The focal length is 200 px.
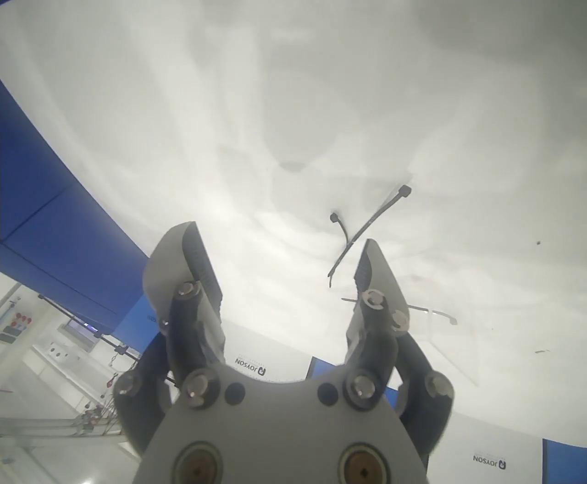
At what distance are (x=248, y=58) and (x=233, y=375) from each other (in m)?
0.12

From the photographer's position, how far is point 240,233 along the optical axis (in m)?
0.22

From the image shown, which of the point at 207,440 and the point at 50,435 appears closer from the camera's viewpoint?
the point at 207,440

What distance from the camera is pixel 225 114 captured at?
0.11 metres

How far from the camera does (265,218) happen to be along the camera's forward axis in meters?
0.18

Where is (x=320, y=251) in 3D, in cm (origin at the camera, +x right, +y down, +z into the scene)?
(3.5, 1.0, 18.5)

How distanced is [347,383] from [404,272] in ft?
0.42

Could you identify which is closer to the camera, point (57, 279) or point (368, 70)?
point (368, 70)

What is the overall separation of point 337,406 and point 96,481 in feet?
15.63

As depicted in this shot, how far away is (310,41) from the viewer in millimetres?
74

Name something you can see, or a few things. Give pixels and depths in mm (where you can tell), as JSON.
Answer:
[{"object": "clear plastic bag", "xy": [450, 349]}, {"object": "white table", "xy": [322, 92], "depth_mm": 85}]

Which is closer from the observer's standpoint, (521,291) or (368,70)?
(368,70)

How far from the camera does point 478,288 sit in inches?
5.54

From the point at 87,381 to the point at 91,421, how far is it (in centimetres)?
54.0

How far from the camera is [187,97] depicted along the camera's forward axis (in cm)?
11.2

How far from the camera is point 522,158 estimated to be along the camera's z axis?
7.6cm

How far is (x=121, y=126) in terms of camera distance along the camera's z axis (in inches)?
6.04

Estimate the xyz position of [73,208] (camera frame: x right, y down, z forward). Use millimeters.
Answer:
(-306, -47, 300)
